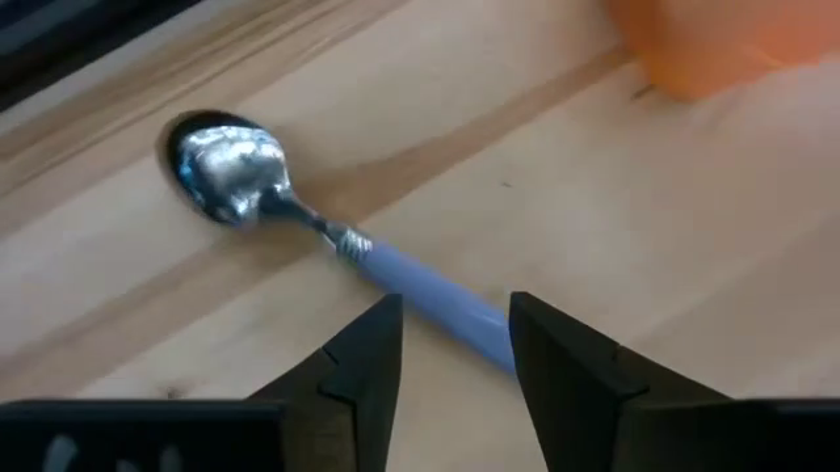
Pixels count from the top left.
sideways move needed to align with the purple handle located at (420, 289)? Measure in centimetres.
1.1 cm left
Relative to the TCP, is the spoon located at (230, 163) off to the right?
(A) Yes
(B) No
B
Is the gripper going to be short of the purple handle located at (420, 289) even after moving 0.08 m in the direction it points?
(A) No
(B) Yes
A
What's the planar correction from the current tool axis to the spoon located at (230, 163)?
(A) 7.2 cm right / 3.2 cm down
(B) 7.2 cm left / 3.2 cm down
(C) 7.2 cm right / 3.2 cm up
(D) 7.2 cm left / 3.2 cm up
D
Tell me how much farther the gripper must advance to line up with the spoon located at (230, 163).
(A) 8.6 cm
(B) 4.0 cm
B
